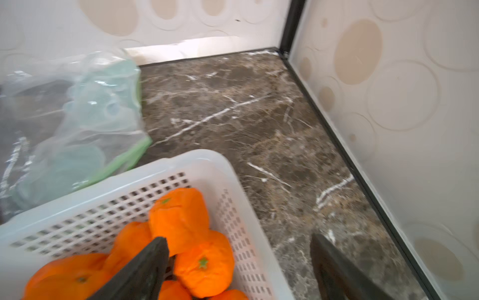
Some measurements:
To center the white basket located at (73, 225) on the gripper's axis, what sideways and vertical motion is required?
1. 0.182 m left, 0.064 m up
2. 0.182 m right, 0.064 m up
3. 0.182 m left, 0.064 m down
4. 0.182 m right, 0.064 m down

3.

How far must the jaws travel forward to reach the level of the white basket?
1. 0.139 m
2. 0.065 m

2.

